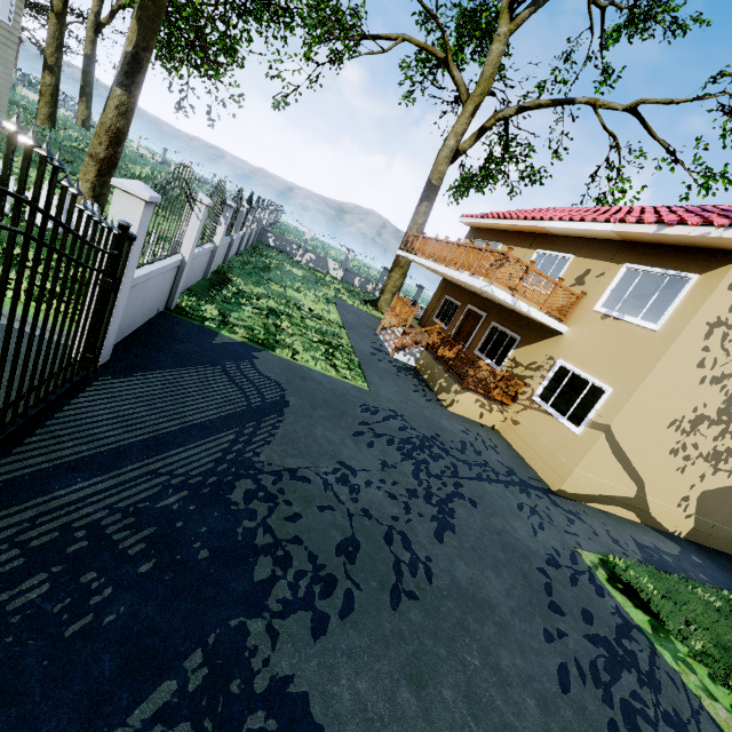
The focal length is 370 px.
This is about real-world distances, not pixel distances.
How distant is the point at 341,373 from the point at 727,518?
40.4 feet

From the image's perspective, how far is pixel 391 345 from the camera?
15.1 meters

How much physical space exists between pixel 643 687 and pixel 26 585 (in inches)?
264

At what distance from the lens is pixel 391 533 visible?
4977 mm

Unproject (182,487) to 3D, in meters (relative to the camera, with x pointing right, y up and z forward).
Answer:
(-2.02, -1.34, 4.03)

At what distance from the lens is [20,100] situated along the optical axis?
3366cm

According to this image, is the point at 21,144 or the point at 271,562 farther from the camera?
the point at 21,144

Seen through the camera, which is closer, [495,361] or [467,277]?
[467,277]

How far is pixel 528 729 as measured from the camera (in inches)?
135

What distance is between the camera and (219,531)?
148 inches

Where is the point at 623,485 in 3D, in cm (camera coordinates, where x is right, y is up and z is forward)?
(673, -312, 955)

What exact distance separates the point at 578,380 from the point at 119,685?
10642mm

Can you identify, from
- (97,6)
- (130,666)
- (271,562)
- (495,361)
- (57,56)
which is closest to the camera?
(130,666)

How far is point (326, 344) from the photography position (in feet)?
37.9

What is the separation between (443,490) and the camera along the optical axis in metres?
6.71

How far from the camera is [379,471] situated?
20.5 feet

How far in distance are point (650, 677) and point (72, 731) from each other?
6392 mm

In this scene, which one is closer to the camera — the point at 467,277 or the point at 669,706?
the point at 669,706

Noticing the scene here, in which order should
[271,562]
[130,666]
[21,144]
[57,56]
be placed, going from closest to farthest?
[130,666] < [271,562] < [21,144] < [57,56]

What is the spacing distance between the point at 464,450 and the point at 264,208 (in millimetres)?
19681

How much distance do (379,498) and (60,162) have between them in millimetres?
5163

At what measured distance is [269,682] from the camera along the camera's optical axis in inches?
110

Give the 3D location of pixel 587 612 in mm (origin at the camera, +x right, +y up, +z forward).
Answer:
(3293, -3667, 5445)
